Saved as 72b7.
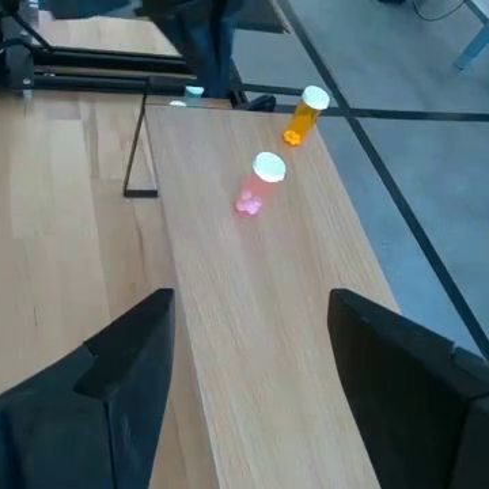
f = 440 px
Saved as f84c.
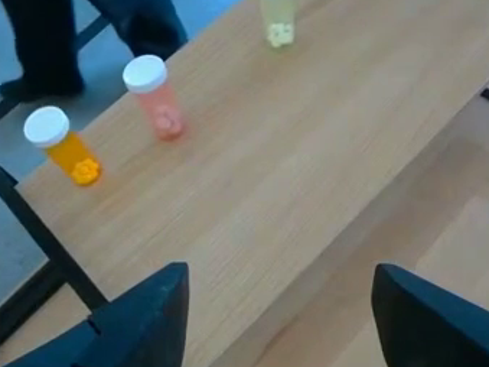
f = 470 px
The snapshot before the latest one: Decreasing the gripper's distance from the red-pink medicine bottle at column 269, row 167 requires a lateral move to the right.
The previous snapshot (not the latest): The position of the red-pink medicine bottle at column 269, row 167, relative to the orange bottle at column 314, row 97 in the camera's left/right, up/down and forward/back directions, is 5.6 cm to the left, 8.4 cm down and 7.5 cm back.
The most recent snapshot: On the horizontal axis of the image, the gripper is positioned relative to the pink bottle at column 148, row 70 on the right.
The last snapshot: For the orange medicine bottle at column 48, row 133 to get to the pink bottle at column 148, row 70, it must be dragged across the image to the right.
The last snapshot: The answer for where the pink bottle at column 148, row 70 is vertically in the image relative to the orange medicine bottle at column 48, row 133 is up.
